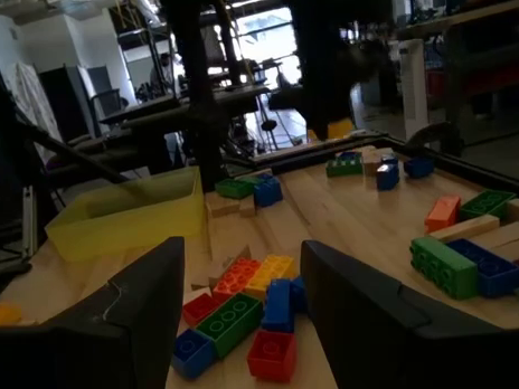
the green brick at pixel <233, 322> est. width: 0.036 m
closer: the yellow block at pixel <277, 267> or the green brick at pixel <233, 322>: the green brick
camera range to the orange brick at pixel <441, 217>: 0.393 m
